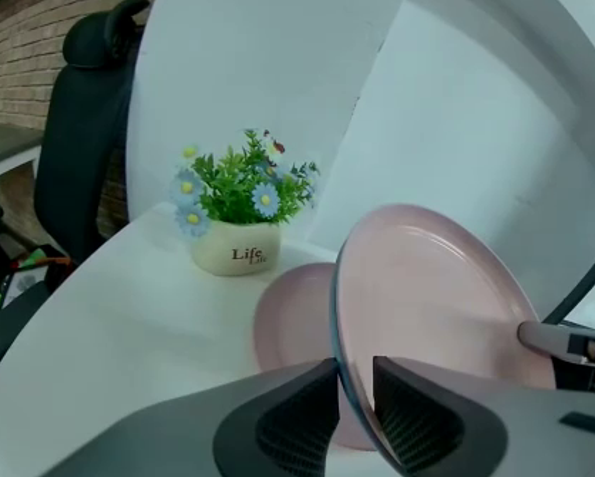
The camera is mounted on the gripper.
Camera distance of the flower pot at (x=235, y=232)?
262 mm
Need to know the nearer one: the spot at pixel (x=259, y=137) or the held plate at (x=441, y=306).
The held plate at (x=441, y=306)
How much depth separates the spot at pixel (x=520, y=365) from the spot at pixel (x=268, y=79)?
179 mm
Distance between the held plate at (x=441, y=306) and the spot at pixel (x=268, y=79) please
375 mm
What's the z-distance of the spot at pixel (x=162, y=192) from the camera?
413 mm
How far is the spot at pixel (x=373, y=335) to the flower pot at (x=235, y=232)?
197 mm
Distance from camera: which is greater, the spot at pixel (x=229, y=289) or the spot at pixel (x=373, y=335)?
The spot at pixel (x=229, y=289)
Measure the straight-line distance from the spot at pixel (x=520, y=365) to the spot at pixel (x=229, y=289).
345 mm
